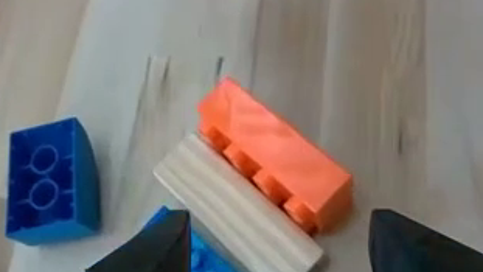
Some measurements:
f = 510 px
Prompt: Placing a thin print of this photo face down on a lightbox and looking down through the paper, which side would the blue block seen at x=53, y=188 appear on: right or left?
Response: right

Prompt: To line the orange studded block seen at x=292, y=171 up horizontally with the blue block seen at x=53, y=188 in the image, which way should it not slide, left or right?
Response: right

